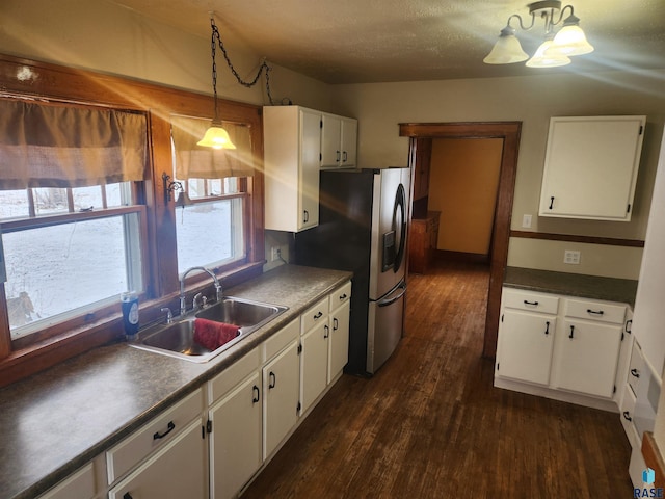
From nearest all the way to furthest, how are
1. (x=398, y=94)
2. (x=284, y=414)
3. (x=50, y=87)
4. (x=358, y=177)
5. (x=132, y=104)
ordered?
(x=50, y=87) → (x=132, y=104) → (x=284, y=414) → (x=358, y=177) → (x=398, y=94)

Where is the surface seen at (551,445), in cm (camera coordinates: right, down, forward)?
(137, 123, 274)

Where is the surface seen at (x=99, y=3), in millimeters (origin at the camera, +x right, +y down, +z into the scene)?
(-1004, -1057, 1878)

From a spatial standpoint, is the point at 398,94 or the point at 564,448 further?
the point at 398,94

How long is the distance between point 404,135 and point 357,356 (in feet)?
6.37

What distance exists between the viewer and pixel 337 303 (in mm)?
3131

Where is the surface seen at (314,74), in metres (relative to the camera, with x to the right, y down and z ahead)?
(-0.15, -1.43, 3.57)

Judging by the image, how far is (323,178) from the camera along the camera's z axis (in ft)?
11.0

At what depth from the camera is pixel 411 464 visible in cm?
254

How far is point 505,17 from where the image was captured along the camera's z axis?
2033 millimetres

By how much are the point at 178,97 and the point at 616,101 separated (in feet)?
9.88

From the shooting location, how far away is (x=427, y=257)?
6.62 m

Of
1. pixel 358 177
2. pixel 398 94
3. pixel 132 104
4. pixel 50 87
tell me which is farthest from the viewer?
pixel 398 94

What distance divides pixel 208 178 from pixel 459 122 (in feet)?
7.20

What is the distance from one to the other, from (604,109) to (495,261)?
4.48ft

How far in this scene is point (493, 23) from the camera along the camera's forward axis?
2.13 metres

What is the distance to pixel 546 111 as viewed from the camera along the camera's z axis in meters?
3.36

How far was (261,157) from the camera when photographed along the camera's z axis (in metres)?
3.04

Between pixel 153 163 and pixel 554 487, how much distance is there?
2740 millimetres

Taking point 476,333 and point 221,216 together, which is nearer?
point 221,216

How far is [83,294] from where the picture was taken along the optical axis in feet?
6.67

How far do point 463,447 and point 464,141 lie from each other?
540 centimetres

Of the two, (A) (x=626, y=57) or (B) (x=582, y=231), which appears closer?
(A) (x=626, y=57)
